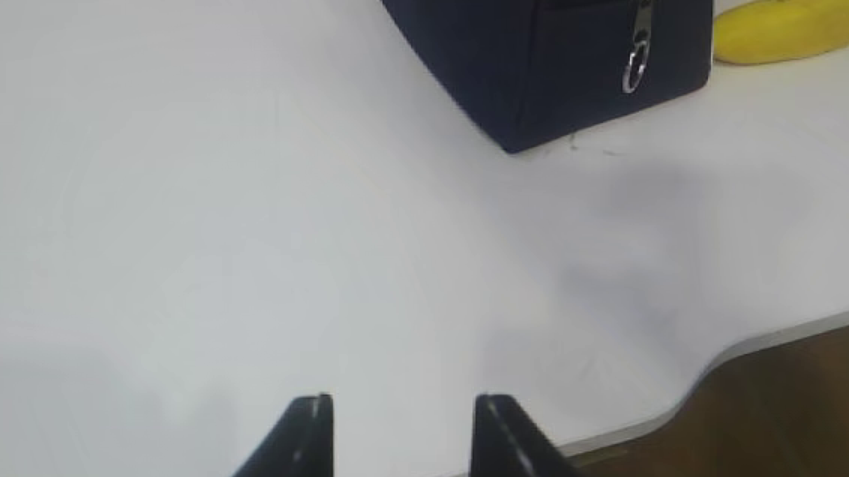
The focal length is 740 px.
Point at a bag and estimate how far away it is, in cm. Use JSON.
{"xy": [545, 17], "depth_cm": 35.2}
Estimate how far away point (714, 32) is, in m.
0.438
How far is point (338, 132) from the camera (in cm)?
45.6
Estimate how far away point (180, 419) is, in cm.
34.9
